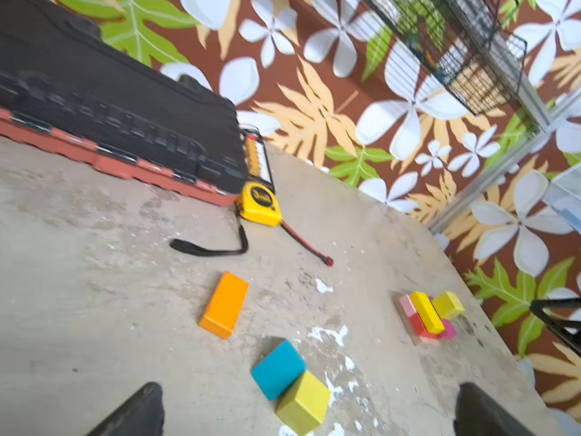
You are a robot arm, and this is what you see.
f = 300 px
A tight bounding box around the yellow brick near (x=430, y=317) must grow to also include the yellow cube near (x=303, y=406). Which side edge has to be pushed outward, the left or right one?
left
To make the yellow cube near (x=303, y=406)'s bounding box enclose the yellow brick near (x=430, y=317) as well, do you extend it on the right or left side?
right
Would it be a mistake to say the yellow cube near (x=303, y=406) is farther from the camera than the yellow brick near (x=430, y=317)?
yes
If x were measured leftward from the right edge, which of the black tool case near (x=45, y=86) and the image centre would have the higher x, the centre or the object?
the object
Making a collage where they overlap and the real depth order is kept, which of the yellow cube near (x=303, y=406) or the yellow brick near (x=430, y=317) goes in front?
the yellow cube
